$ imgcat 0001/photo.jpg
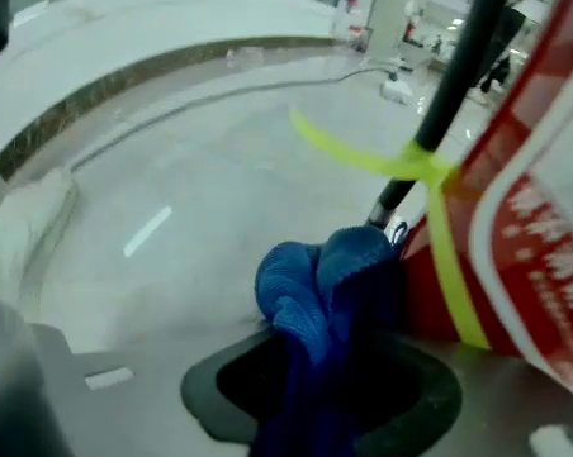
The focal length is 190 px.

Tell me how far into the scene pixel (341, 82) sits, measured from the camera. 0.530 metres
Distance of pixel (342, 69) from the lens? 0.657 metres
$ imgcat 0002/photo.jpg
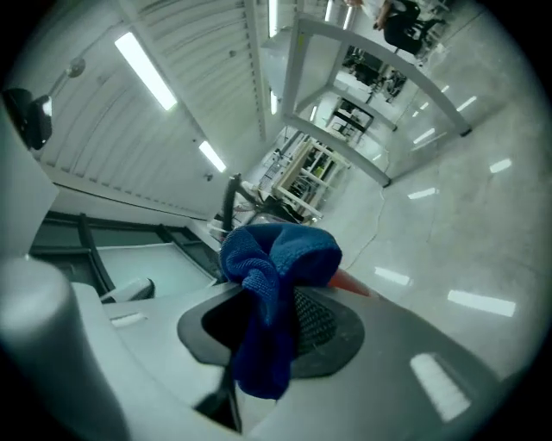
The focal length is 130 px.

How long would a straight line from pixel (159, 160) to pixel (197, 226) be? 1.858 metres
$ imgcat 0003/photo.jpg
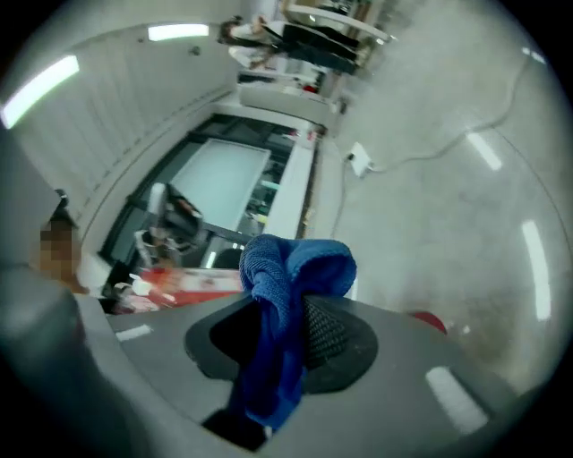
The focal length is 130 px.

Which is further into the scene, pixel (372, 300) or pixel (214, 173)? pixel (214, 173)
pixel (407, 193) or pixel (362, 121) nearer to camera pixel (407, 193)
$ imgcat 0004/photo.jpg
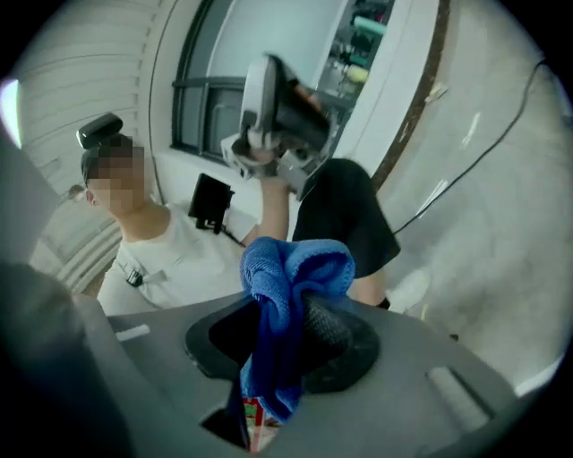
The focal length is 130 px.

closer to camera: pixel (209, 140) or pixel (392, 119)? pixel (392, 119)
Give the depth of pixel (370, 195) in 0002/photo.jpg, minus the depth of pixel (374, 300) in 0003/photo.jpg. 0.476 metres
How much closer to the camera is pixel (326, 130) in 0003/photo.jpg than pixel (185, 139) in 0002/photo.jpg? 0.321 metres
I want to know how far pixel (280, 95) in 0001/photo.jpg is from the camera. 0.420 metres
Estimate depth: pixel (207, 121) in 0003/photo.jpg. 2.299 metres
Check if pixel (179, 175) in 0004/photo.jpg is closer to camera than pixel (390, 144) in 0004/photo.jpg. no
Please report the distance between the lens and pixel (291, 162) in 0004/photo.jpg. 0.157 metres
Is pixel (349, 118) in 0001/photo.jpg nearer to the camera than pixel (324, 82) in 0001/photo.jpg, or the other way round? pixel (349, 118) in 0001/photo.jpg
